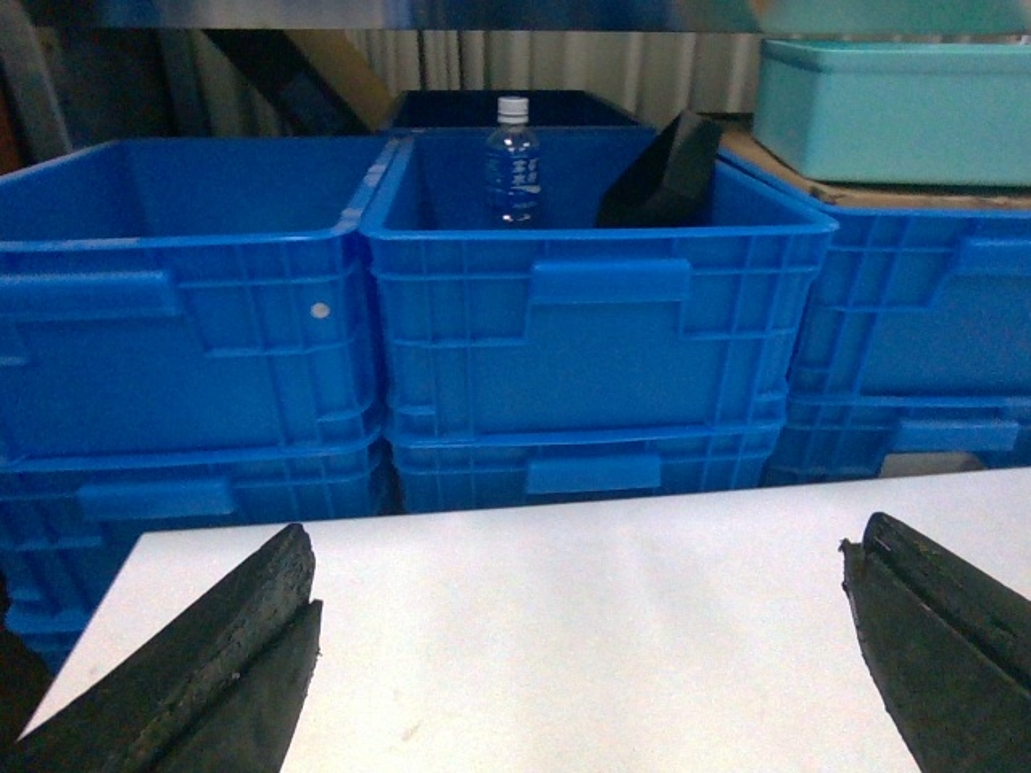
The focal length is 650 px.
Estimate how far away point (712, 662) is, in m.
0.38
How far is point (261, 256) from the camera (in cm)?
38.8
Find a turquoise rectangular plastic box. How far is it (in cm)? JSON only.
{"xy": [886, 128], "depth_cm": 52.1}
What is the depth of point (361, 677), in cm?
36.7
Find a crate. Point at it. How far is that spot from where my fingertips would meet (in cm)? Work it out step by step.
Where the fingertips would meet: at (585, 548), depth ~ 10.0 cm
Crate: at (567, 326), depth ~ 44.0 cm
Ahead = object depth - fingertip depth = 44.0 - 10.0 = 34.0 cm
Right of the fingertips ~ 1.8 cm
Down from the fingertips ~ -7.3 cm
Straight-line distance = sqrt(ahead**2 + right**2 + down**2) = sqrt(34.0**2 + 1.8**2 + (-7.3)**2) = 34.8 cm
